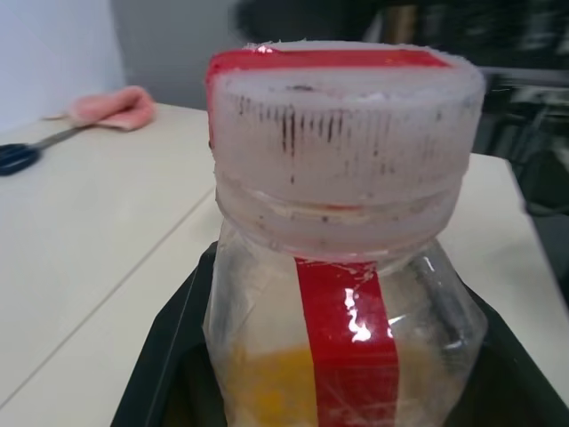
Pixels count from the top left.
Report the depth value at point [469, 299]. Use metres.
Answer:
0.066
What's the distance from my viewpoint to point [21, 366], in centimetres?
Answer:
24.3
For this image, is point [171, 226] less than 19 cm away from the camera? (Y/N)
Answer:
N
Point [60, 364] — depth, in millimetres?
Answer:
246
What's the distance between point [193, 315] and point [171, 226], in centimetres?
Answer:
33.3
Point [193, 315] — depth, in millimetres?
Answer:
64
